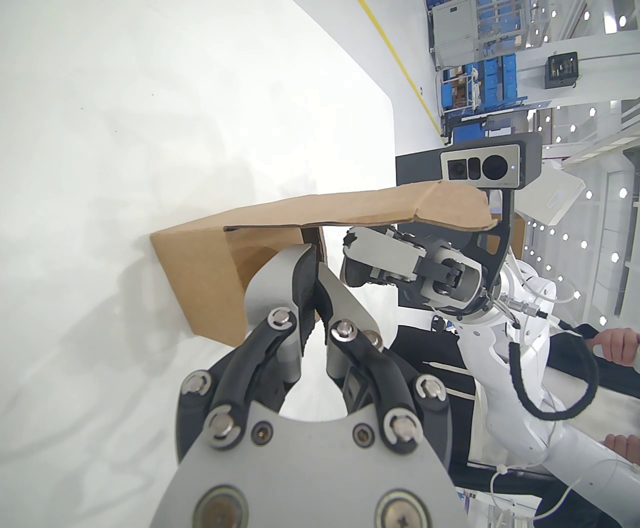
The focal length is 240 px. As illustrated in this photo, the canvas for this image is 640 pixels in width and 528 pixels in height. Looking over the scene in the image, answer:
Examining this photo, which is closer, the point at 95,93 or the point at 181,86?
the point at 95,93

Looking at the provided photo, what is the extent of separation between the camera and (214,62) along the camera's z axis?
0.608ft

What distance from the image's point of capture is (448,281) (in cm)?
15.3

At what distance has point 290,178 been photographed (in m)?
0.27

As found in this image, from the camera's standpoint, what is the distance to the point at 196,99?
0.578 ft

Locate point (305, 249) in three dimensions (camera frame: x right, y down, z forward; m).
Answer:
(-0.003, -0.008, 0.104)

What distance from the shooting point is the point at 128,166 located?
143mm

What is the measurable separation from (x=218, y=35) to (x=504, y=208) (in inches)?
10.83

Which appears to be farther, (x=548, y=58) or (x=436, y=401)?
(x=548, y=58)

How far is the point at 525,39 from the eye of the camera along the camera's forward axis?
172.34 inches

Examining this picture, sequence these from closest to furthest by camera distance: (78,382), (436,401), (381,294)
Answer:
(436,401) → (78,382) → (381,294)

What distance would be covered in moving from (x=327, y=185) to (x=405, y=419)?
317 mm

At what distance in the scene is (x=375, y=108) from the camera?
461 millimetres

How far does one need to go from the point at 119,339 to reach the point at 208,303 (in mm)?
59

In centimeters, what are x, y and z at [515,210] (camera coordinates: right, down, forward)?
(87.0, -24.5, 98.2)

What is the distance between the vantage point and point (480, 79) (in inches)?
210.81

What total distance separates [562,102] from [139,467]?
28.467 feet

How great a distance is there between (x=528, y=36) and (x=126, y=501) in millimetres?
8098

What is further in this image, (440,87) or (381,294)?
(440,87)

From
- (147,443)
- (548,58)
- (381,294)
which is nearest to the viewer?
(147,443)

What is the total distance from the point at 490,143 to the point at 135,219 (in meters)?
0.25

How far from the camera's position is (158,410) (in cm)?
16.2

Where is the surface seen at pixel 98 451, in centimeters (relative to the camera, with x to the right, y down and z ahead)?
(-13.0, 11.2, 13.2)
